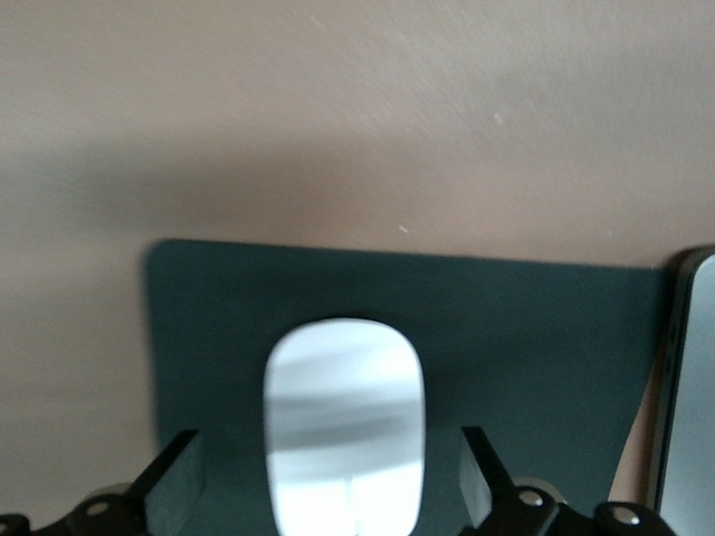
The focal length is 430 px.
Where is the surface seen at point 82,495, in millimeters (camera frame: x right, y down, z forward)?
(-121, 97, 187)

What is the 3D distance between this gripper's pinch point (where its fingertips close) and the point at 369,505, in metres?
0.03

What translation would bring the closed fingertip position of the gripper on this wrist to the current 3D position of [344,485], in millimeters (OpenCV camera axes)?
(4, 19, 0)

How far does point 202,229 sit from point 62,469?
12.4cm

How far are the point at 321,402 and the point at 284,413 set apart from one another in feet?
0.05

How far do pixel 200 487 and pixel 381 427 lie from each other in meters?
0.07

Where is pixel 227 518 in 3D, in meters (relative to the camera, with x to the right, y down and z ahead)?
(-0.061, 0.112, 0.196)

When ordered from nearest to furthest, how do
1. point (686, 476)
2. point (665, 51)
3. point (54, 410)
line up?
point (665, 51)
point (54, 410)
point (686, 476)

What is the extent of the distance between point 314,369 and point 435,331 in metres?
0.05

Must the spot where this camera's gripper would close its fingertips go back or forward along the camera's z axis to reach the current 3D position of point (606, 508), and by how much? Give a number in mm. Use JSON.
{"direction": "back", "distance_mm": 66}

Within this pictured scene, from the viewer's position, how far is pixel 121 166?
144 millimetres

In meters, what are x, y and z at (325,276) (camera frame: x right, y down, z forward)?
(-0.013, 0.001, 0.162)

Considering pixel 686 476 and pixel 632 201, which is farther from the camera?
pixel 686 476

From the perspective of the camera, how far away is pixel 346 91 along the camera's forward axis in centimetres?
14.1

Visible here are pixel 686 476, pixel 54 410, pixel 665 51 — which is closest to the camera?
pixel 665 51

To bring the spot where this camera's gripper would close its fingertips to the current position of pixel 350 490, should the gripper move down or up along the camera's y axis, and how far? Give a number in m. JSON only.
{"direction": "down", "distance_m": 0.021}

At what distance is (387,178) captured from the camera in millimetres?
151

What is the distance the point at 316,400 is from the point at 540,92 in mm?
133

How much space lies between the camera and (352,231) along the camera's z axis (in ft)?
0.51

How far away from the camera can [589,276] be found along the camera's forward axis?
0.17 meters

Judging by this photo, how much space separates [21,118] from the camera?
13.7cm

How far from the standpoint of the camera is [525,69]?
143 mm

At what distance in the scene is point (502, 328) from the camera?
0.574 feet

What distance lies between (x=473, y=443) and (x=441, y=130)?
0.337 ft

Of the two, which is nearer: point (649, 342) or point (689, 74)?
point (689, 74)

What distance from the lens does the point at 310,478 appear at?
163mm
